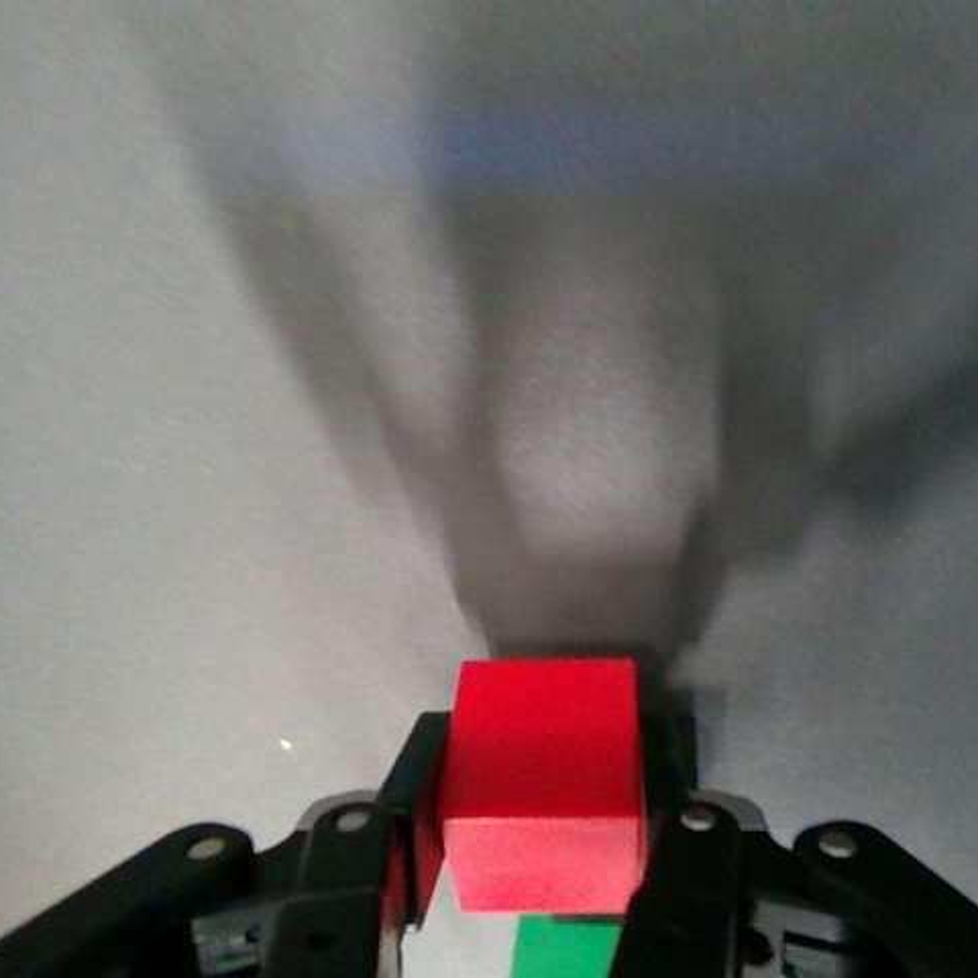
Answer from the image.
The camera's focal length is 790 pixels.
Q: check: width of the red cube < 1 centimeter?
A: no
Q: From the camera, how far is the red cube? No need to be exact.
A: 13 centimeters
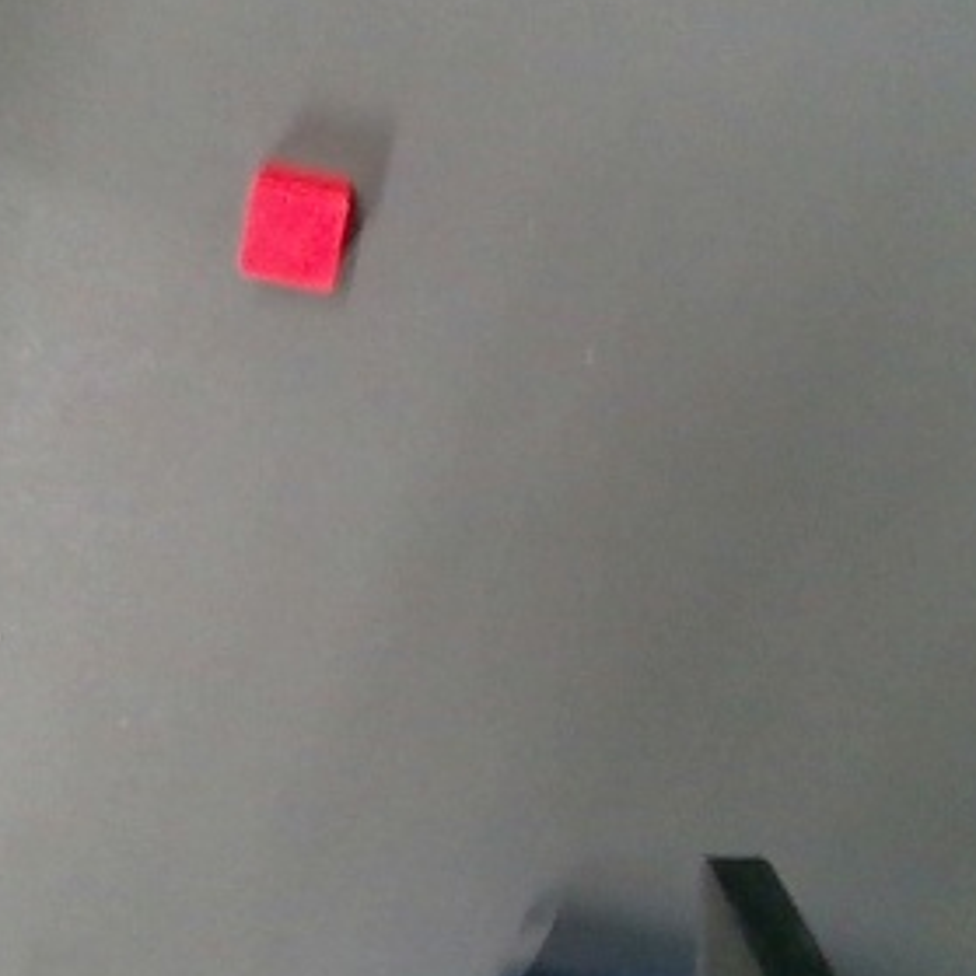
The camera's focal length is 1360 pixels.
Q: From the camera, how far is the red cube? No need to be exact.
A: 49 centimeters
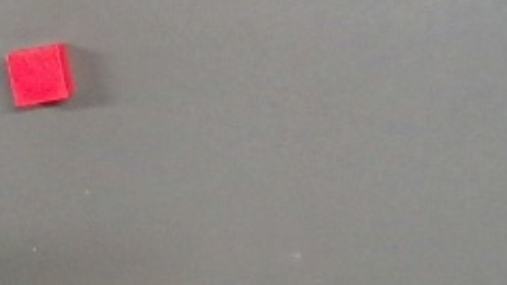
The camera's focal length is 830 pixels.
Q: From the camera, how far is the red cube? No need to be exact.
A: 55 centimeters
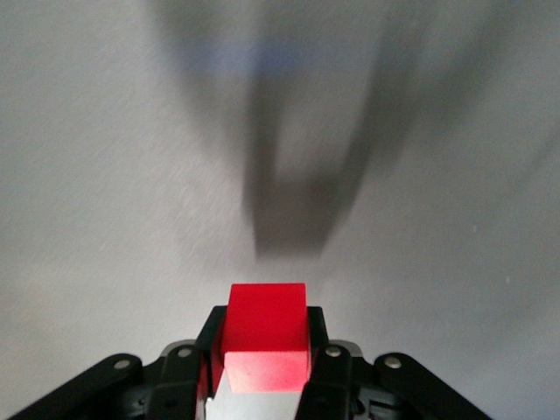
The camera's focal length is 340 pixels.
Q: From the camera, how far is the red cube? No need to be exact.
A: 13 centimeters
